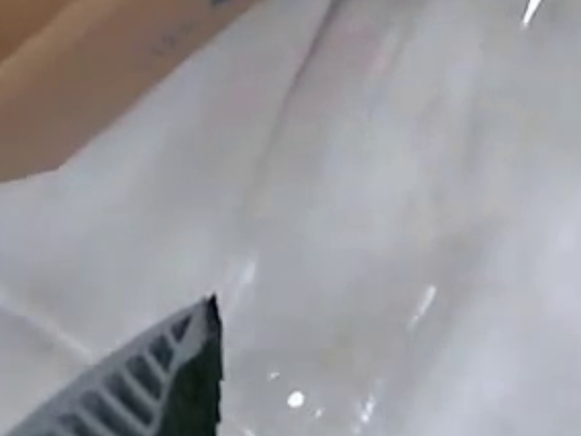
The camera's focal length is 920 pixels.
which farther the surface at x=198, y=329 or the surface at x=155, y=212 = surface at x=155, y=212
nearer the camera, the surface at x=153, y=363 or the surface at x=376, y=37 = surface at x=153, y=363
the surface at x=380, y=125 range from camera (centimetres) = 15
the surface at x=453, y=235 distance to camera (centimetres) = 15
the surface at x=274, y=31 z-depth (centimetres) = 15
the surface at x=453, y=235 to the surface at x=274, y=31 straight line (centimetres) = 4
